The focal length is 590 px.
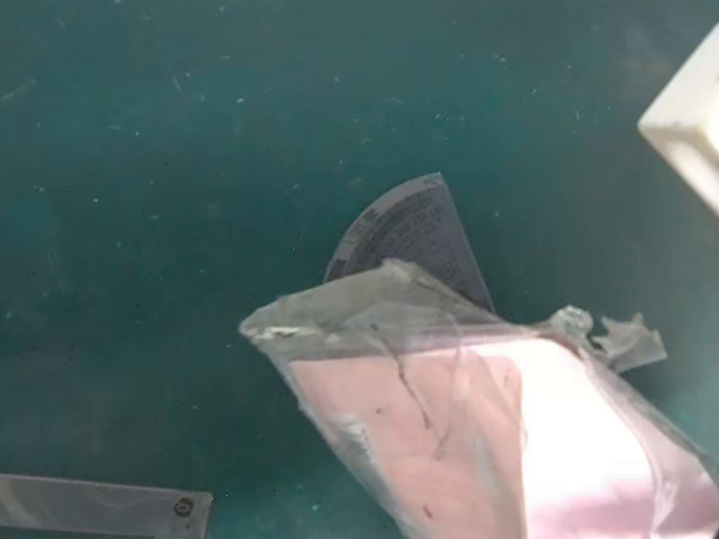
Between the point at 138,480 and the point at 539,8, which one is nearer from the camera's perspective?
the point at 138,480

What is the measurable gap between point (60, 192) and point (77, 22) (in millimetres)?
45

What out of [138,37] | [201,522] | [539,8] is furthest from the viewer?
[539,8]

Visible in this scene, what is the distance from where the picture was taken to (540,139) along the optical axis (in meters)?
0.203

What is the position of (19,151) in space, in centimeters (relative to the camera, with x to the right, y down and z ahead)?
(-8.1, -2.7, 18.0)

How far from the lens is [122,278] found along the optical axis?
17.6 centimetres

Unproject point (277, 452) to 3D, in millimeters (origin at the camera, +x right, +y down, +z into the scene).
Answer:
(-20, 47, 172)

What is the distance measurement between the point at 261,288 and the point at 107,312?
0.119 ft

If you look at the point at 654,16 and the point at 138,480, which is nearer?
the point at 138,480

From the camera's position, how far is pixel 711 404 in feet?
0.632

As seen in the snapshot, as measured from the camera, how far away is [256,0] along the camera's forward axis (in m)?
0.198

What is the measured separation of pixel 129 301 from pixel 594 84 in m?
0.166

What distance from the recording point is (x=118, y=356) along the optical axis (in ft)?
0.565

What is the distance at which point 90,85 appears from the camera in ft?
0.608

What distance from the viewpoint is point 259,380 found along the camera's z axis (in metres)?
0.175

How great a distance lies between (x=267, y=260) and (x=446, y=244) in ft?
0.174

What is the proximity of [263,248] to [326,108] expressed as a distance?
46mm

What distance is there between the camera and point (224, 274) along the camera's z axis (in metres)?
0.180

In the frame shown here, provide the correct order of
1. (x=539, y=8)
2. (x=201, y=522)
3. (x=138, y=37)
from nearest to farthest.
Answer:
1. (x=201, y=522)
2. (x=138, y=37)
3. (x=539, y=8)

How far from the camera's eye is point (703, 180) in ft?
0.234

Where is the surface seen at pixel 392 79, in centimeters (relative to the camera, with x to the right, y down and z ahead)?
(1.2, -5.8, 19.9)

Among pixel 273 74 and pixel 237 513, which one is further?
pixel 273 74

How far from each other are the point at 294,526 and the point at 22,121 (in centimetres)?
12.0
